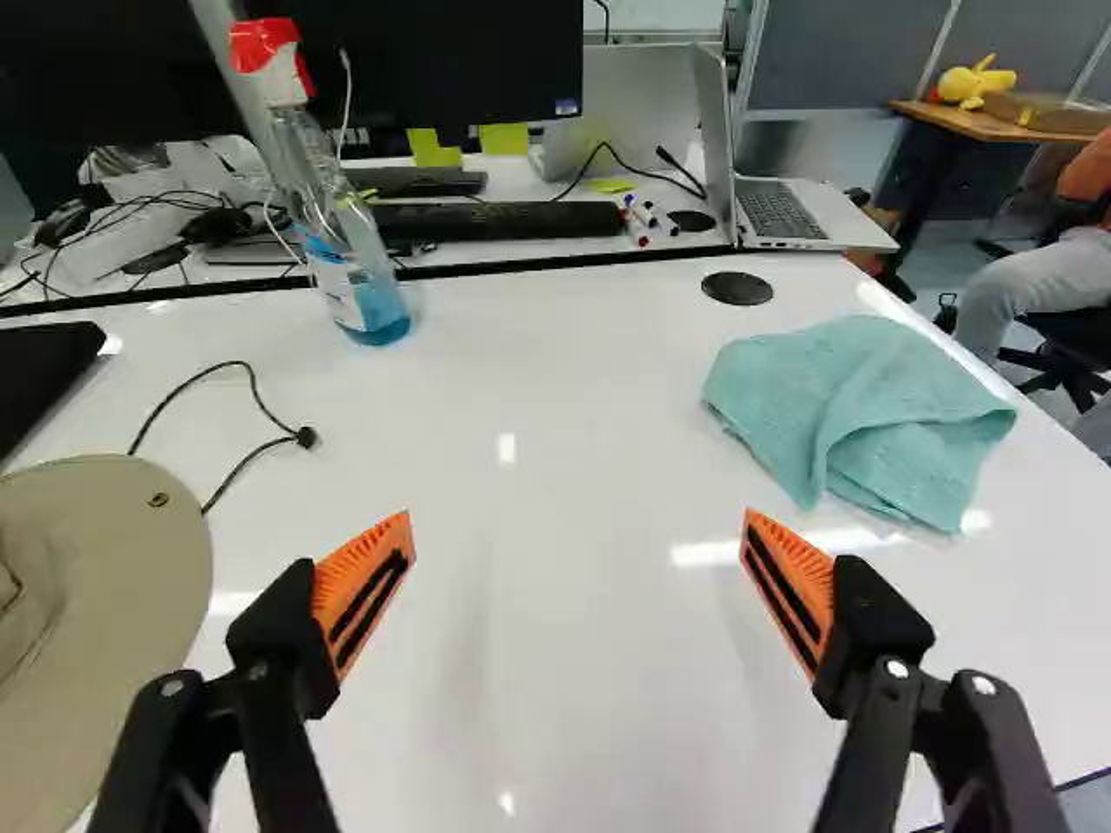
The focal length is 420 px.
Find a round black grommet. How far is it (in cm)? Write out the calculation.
Pixel: (740, 288)
Edges: (702, 288), (771, 288)
Span in pixels = 771 - 702 = 69 px
True span ≈ 9.0 cm
Distance from the camera = focal length · true span / span in pixels = 420 · 9.0 / 69 = 54.8 cm
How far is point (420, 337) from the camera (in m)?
0.47
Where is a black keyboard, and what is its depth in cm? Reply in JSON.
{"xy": [500, 223], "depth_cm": 63.4}
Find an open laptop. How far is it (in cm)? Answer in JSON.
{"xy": [780, 209], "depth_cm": 68.8}
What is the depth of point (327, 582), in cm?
12.9
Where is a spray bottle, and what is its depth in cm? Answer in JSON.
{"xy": [356, 271], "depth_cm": 40.1}
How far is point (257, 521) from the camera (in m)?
0.30
